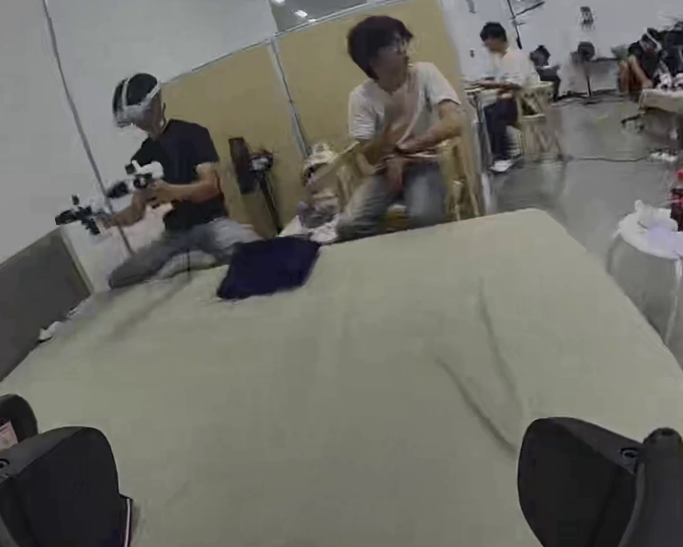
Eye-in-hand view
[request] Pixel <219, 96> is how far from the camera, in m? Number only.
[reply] 1.95
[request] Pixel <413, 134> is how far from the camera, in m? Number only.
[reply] 1.42
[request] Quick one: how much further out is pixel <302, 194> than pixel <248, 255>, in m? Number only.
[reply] 1.03
